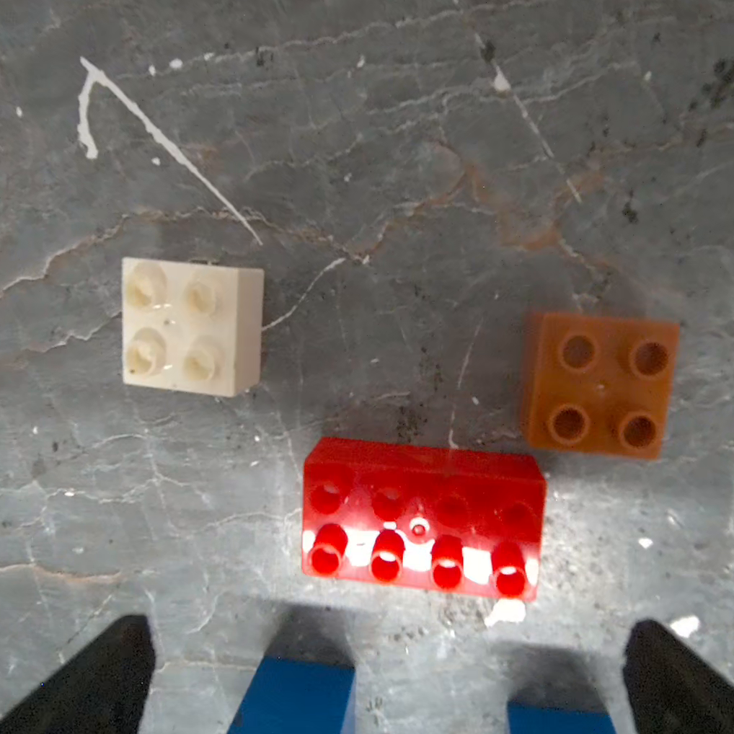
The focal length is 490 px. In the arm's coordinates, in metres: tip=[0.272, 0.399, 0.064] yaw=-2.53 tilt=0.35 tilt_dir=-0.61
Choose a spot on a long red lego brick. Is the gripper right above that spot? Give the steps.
Long red lego brick: pixel (422, 518)
Spot straight below the gripper: (413, 551)
Error right in the image ≈ 0.002 m
Error up in the image ≈ 0.008 m
Image right, in the arm's axes = (cos(yaw), sin(yaw)) = (cos(-2.53), sin(-2.53)) = (-0.819, -0.574)
Image up, in the arm's axes = (-sin(yaw), cos(yaw)) = (0.574, -0.819)
Move = error right · image right + error up · image up = 0.002 · (-0.819, -0.574) + 0.008 · (0.574, -0.819) = (0.003, -0.008) m
New position = tip + move = (0.272, 0.399) + (0.003, -0.008) = (0.275, 0.391) m
Distance to move = √(0.003² + (-0.008)²) = 0.009 m
Lined up (within 0.02 m)? 0.009 < 0.02, so yes
